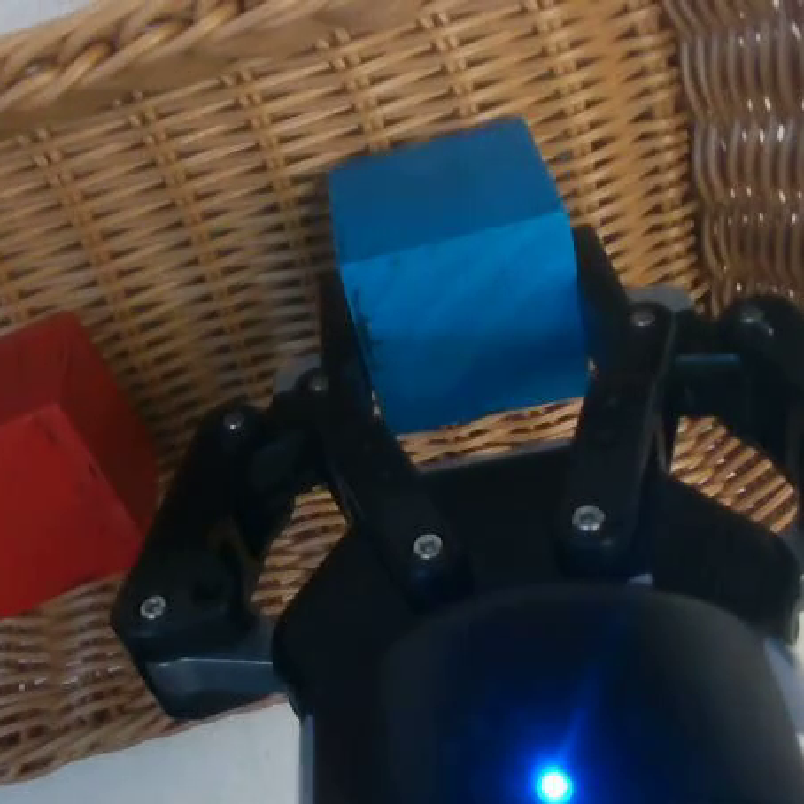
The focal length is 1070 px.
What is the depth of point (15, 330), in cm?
28.2
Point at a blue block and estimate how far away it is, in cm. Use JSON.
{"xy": [454, 248], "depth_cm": 20.3}
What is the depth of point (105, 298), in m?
0.28
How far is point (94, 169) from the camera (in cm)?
26.3
